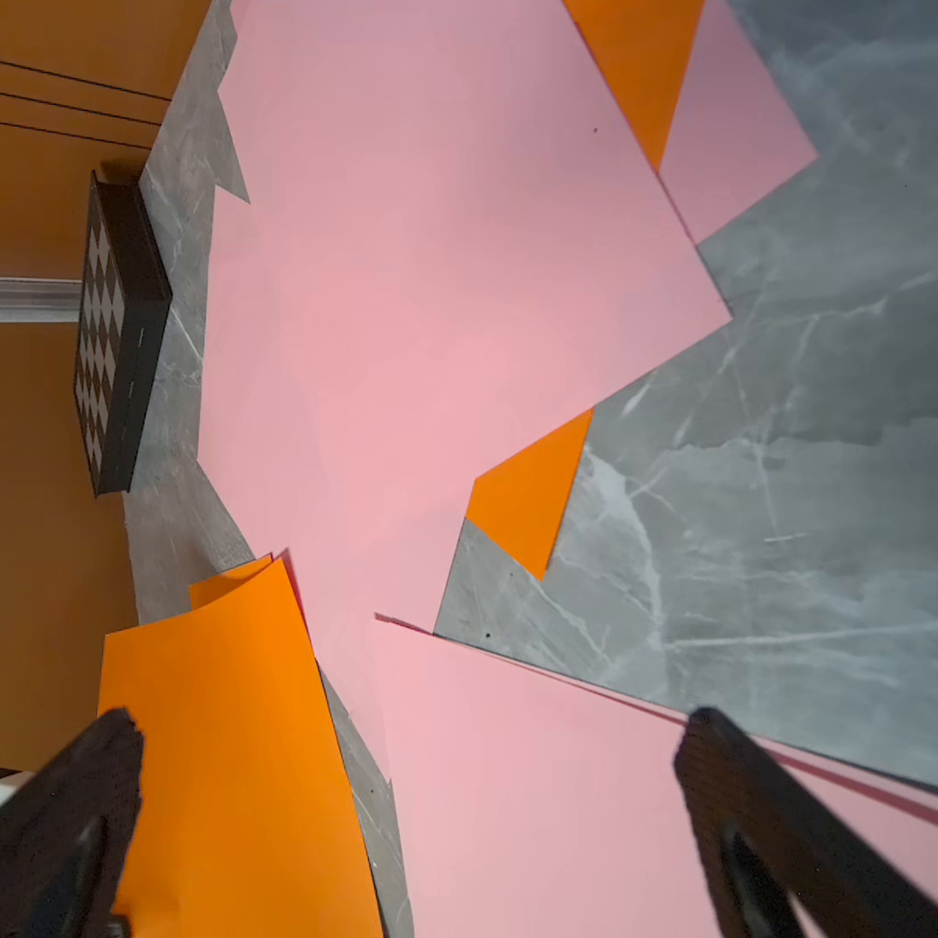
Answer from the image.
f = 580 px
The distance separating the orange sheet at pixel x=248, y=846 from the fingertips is 345 mm.
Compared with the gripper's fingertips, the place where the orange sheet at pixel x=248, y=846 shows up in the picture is lower.
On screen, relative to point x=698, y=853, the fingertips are higher.
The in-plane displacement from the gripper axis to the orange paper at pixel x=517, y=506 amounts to 36 mm to the right and 33 mm down.
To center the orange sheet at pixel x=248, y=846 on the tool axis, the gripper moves 102 mm to the left and 296 mm down.
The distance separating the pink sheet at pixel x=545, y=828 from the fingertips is 150 mm.
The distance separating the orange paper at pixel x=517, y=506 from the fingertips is 118 mm.
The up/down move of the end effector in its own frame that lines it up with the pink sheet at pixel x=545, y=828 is 129 mm down.
